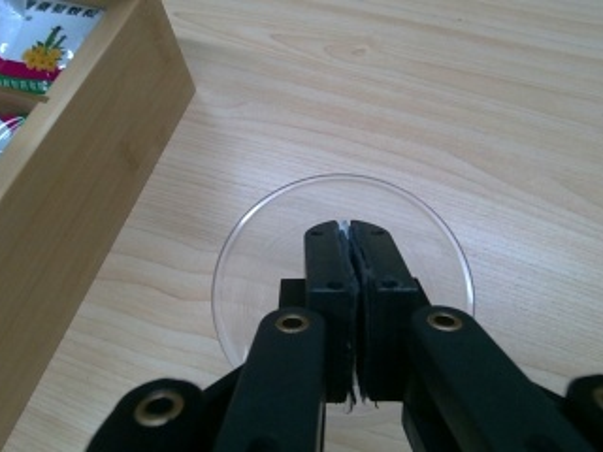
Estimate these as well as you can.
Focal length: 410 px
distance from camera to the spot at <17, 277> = 166 millimetres
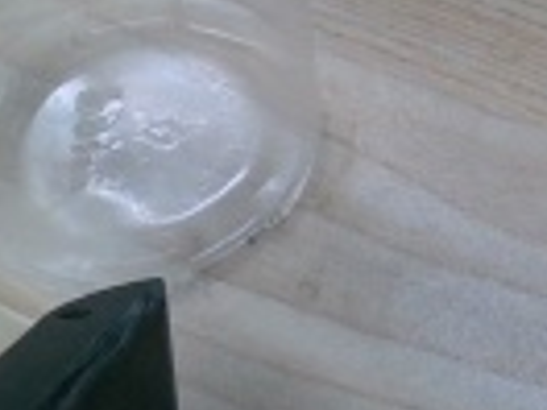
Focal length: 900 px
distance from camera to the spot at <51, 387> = 70 millimetres
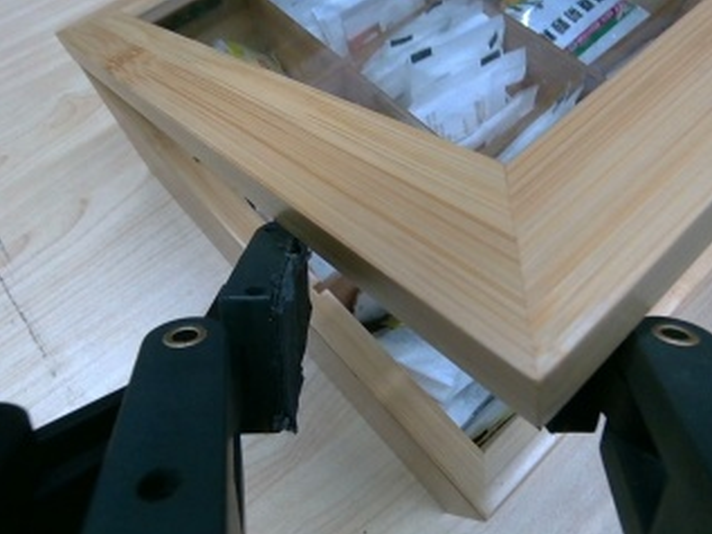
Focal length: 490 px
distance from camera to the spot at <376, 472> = 198 millimetres
